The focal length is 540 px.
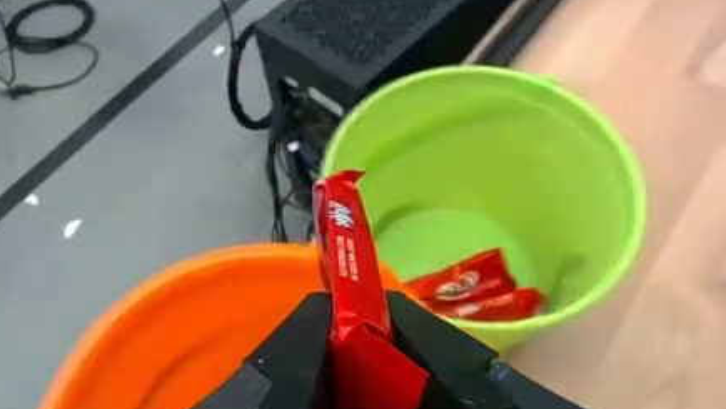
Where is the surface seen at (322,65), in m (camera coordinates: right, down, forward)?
(-0.063, -0.207, 0.822)

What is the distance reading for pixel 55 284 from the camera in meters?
1.277

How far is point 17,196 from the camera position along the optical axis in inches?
56.40

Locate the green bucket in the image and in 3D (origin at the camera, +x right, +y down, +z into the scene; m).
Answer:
(498,161), at (0.079, -0.025, 0.333)

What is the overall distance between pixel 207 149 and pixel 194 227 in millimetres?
257

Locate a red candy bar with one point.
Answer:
(347, 287)

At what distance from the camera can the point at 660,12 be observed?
482 millimetres

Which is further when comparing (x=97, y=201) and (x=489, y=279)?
(x=97, y=201)

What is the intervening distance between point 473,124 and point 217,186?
119.5 centimetres

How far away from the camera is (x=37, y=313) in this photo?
123.8 centimetres

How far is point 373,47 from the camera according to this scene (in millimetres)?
837

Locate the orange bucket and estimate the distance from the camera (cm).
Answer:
[157, 336], 21.9 cm

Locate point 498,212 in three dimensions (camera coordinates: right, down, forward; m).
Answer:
(0.086, 0.006, 0.362)

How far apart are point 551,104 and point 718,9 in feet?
0.944

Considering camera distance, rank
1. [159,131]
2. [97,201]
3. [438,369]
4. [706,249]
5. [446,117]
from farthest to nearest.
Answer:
1. [159,131]
2. [97,201]
3. [706,249]
4. [446,117]
5. [438,369]

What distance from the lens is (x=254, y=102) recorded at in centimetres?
146.6

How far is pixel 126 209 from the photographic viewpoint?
4.575 ft

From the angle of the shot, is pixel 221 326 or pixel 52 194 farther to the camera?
pixel 52 194

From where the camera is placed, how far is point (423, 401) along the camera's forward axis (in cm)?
7.6

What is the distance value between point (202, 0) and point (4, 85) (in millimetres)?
722
